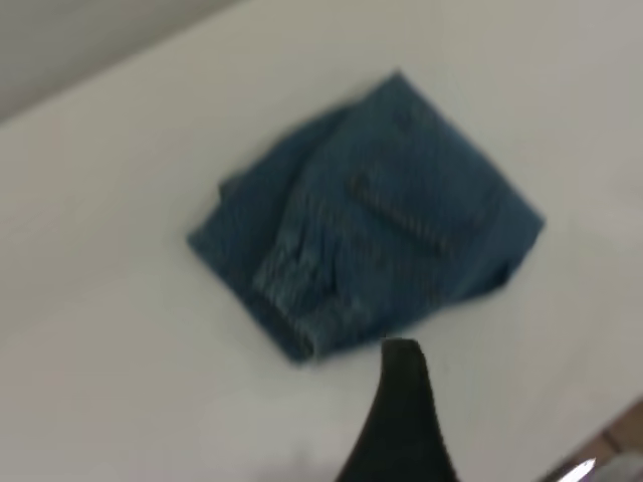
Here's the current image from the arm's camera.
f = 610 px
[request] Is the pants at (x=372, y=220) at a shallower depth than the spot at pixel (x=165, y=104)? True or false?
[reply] True.
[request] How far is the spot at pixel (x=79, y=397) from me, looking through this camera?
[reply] It's 54.3 cm away.
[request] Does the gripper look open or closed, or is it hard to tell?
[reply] Hard to tell
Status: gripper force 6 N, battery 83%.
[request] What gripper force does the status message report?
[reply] The reported gripper force is 6 N.
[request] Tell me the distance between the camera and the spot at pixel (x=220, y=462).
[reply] That's 53.3 cm.
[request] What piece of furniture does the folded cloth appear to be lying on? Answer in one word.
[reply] Table
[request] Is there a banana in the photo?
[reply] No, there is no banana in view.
